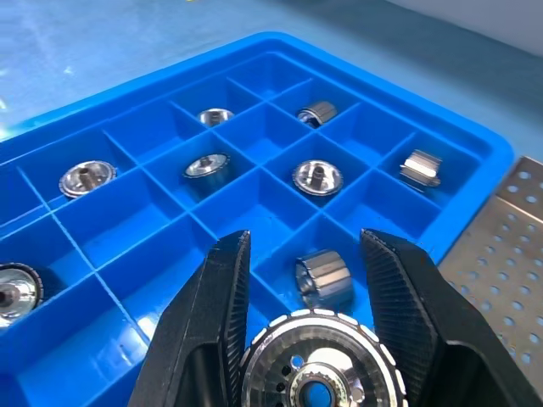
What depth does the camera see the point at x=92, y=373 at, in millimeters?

roughly 167 mm

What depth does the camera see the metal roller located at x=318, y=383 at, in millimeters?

roughly 71 mm

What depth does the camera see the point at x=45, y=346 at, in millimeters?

roughly 167 mm

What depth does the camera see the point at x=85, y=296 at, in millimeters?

roughly 168 mm

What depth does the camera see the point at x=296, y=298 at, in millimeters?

roughly 188 mm

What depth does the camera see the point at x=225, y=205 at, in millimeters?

roughly 212 mm

